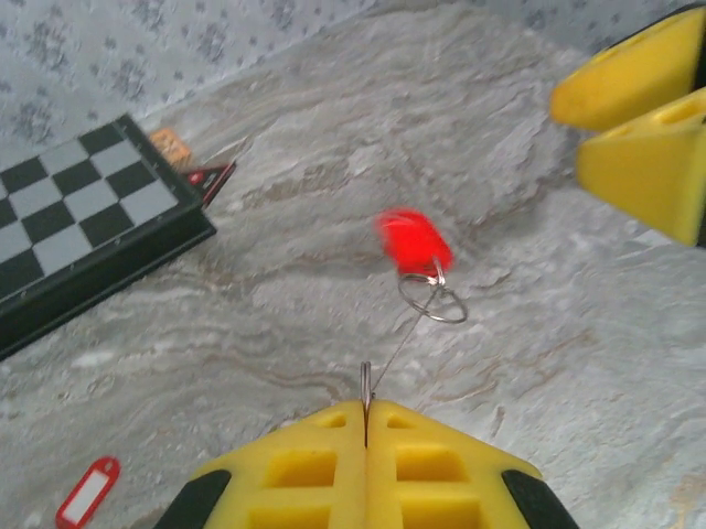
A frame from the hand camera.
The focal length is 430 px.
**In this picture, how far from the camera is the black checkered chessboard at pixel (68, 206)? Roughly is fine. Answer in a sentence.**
The range from the camera to the black checkered chessboard at pixel (68, 206) is 0.39 m.

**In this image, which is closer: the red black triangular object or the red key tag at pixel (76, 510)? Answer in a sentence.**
In the depth comparison of the red black triangular object and the red key tag at pixel (76, 510), the closer one is the red key tag.

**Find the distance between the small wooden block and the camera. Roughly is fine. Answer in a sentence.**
Measured from the camera, the small wooden block is 0.48 m away.

